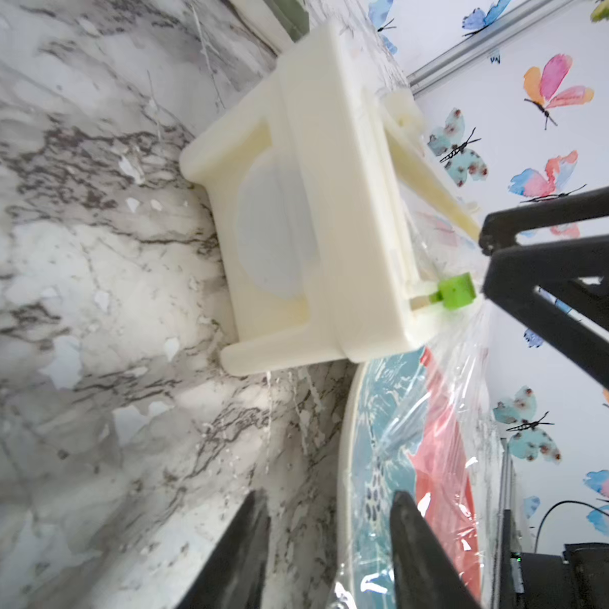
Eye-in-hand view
With the gripper as reference, the plastic wrap at (418, 440) sits to the right.
The axial distance from the jaws to the plastic wrap at (418, 440) is 11.4 centimeters.
